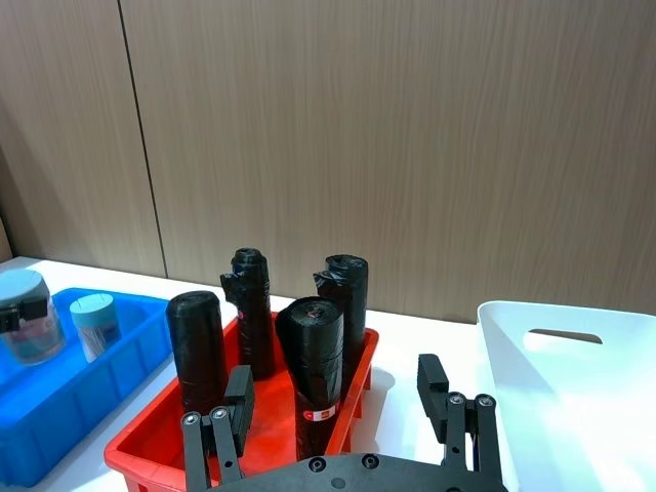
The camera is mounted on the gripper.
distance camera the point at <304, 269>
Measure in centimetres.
66.3 centimetres

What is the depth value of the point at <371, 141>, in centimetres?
55.6 centimetres

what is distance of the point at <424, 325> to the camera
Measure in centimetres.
60.5 centimetres

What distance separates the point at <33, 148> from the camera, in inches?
29.7 inches

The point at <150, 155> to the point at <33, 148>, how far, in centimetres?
26.6 centimetres

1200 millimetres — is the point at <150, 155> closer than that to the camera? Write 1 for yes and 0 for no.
1

